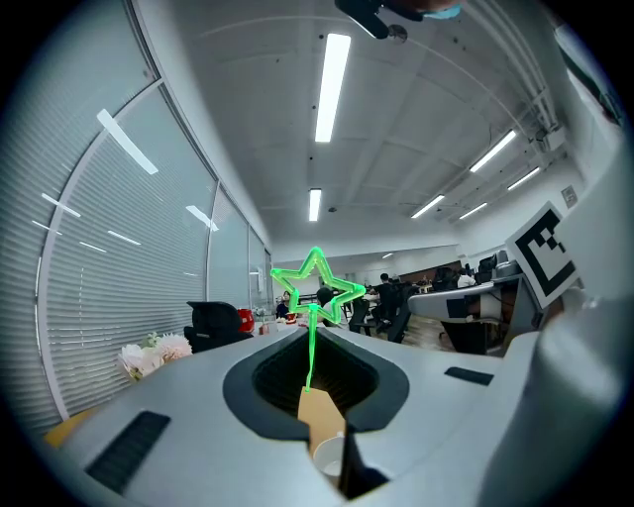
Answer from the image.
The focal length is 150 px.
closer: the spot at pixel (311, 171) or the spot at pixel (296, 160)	spot at pixel (296, 160)
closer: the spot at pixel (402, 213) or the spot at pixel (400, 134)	spot at pixel (400, 134)
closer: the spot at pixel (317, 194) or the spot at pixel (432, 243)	spot at pixel (317, 194)
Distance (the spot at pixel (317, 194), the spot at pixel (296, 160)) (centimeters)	90
